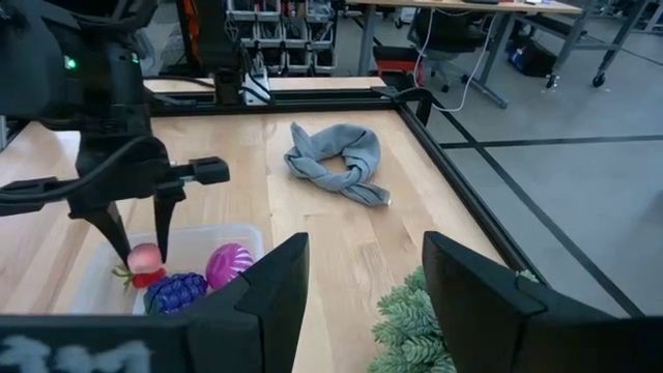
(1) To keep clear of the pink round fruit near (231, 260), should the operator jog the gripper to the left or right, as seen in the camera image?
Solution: right
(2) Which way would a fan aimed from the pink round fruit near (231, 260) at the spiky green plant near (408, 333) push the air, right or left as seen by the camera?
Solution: right
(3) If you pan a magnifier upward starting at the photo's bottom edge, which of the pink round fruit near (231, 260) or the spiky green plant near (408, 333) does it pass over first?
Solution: the spiky green plant
